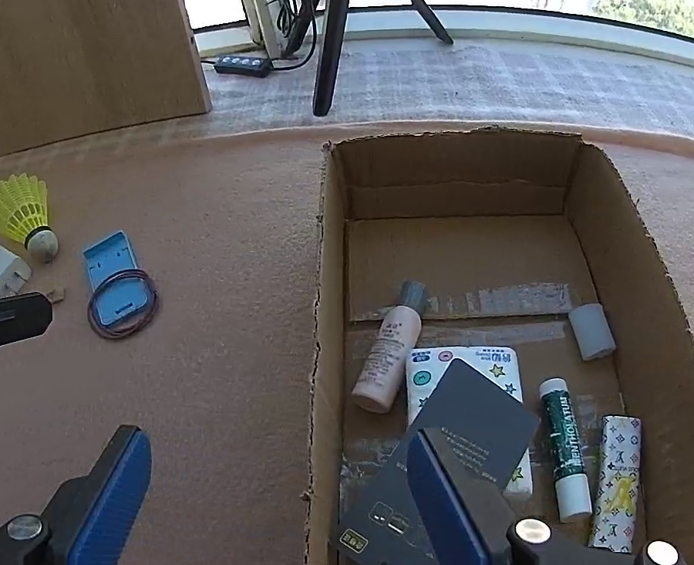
point [301, 194] or point [635, 265] in front ... Point [635, 265].
measured distance point [210, 373] to point [257, 261] ... 3.3 in.
point [16, 197] z distance from camera ... 12.5 in.
point [210, 373] distance from lens ... 10.2 in.
point [23, 507] z-depth ... 8.3 in.
further back: point [257, 261] or point [205, 475] ... Point [257, 261].
measured distance point [23, 507] to point [16, 197] ... 9.8 in.
